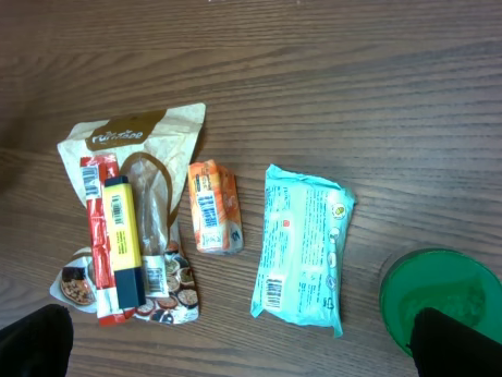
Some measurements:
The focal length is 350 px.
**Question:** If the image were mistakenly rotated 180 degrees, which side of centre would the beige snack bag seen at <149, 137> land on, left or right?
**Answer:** Right.

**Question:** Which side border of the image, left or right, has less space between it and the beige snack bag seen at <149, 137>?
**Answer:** Left.

